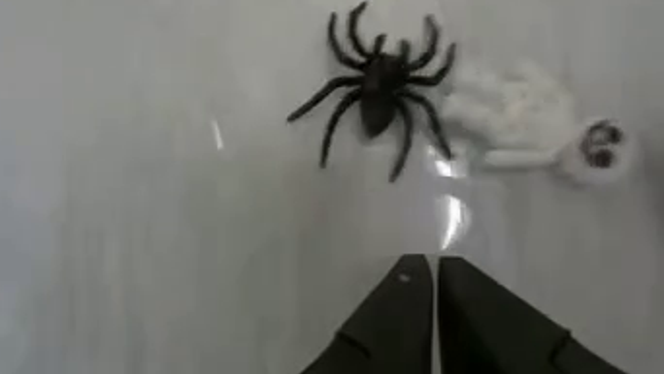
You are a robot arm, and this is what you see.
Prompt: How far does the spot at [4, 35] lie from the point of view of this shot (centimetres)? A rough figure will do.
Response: 12 centimetres.

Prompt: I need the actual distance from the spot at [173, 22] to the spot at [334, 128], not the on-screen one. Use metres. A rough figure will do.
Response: 0.04 metres.

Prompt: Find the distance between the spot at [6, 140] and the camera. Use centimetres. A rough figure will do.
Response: 12 centimetres.

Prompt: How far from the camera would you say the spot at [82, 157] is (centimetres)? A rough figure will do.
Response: 12 centimetres.

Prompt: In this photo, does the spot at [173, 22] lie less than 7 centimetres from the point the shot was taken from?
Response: Nope.

